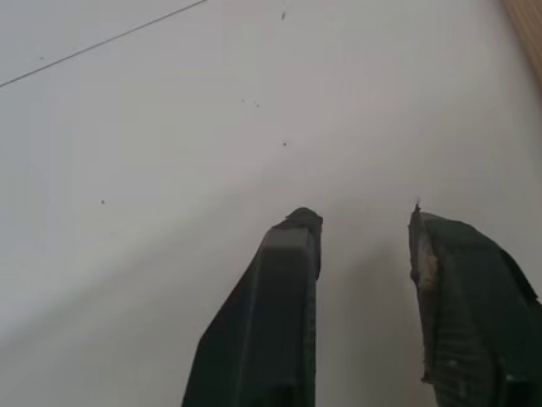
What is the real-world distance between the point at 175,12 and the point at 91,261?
93 millimetres

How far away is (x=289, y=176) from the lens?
0.127m

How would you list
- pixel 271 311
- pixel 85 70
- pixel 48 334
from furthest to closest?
pixel 85 70
pixel 48 334
pixel 271 311

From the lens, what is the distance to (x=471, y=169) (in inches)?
4.90

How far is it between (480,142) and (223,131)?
7.0cm

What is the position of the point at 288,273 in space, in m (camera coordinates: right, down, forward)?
(0.003, 0.010, 0.074)

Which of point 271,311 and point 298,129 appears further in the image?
point 298,129

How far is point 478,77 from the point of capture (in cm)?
14.2

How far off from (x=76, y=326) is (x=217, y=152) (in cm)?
5.3

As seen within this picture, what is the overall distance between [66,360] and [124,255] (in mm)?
25

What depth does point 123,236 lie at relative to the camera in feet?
0.408

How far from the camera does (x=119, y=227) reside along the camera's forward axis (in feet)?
0.412

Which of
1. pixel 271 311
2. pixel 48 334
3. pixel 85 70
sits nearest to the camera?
pixel 271 311

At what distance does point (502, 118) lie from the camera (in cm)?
13.3

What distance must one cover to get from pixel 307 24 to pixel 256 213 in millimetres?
74

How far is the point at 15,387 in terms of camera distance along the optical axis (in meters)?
0.108

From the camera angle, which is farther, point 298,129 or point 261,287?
point 298,129

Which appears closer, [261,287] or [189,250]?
[261,287]

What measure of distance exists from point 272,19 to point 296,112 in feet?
0.141

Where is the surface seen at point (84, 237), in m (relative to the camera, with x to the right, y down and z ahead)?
(-0.045, 0.008, 0.125)

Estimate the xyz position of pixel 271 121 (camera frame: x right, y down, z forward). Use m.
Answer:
(0.000, -0.023, 0.139)

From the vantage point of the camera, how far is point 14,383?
109 millimetres

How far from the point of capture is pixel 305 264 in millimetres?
75
